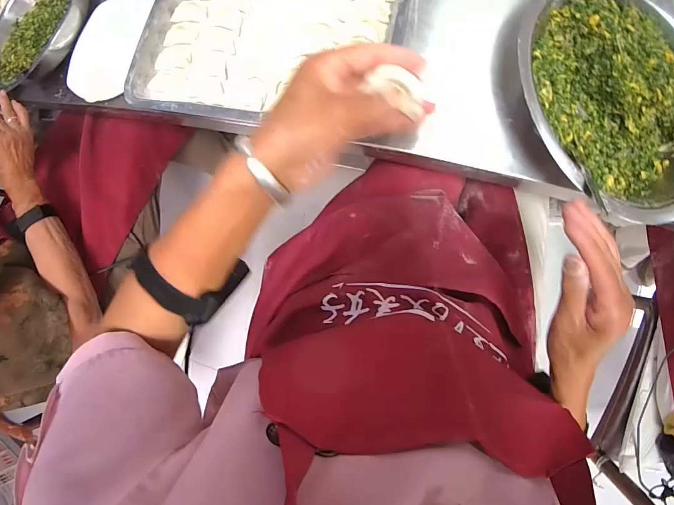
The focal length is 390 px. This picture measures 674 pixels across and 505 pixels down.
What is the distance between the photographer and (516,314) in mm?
420

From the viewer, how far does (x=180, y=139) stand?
0.653 meters

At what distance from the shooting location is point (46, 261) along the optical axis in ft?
1.324

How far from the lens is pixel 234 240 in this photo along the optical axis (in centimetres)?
26.8

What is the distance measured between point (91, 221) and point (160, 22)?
311 mm

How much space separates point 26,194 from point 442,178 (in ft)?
1.935

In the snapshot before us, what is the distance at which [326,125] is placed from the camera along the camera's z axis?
0.747 ft

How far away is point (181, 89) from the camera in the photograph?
423mm

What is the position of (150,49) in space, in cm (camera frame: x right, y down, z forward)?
(-25.1, -26.3, 41.9)

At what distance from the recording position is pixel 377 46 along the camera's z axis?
241 mm

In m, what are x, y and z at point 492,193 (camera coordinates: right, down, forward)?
(0.215, -0.078, 0.501)

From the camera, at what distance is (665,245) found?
1.704 ft

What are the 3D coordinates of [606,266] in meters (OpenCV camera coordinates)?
(0.194, 0.016, 0.230)

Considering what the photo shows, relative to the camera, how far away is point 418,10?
15.60 inches

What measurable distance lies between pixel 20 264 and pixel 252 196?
39.1 cm

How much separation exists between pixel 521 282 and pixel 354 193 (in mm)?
246
